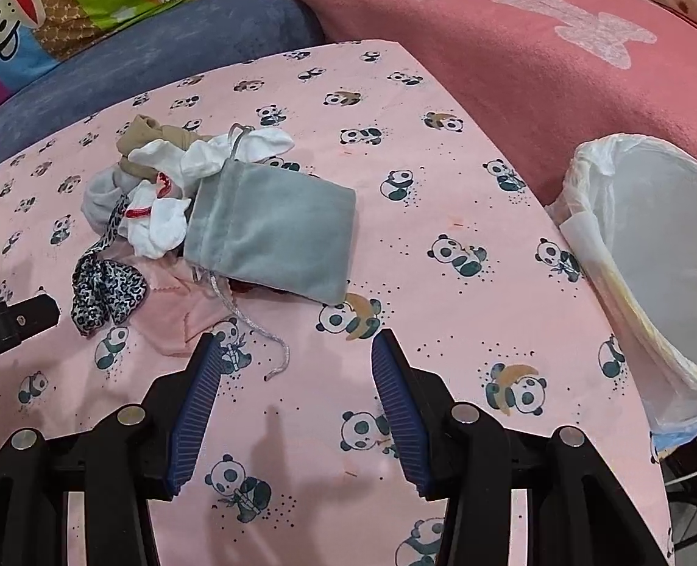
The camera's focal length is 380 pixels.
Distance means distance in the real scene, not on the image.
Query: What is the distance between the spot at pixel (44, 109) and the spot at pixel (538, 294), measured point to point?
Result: Close to 28.7 in.
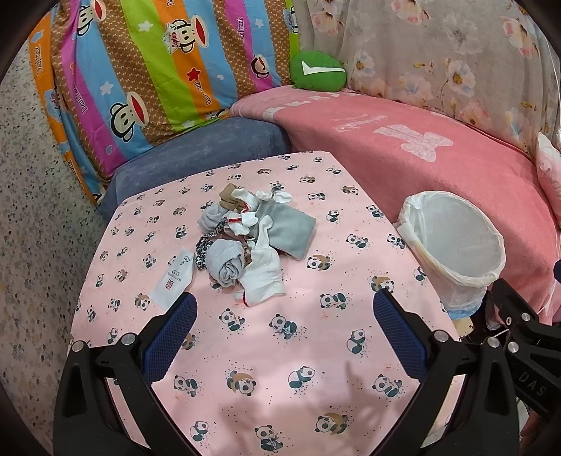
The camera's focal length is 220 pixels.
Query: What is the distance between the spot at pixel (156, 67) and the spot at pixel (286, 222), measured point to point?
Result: Close to 35.6 in.
